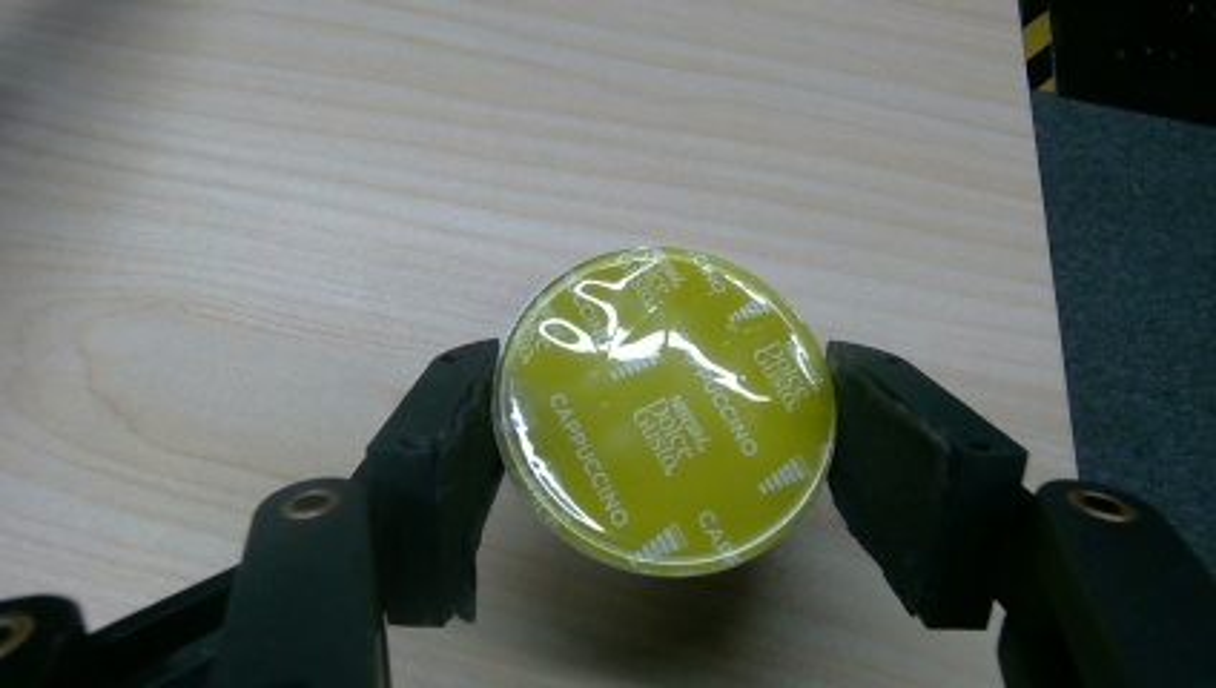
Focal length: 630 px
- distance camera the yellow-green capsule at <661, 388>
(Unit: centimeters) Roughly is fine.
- approximately 8 centimeters
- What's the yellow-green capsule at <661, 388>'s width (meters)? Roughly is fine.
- approximately 0.04 meters
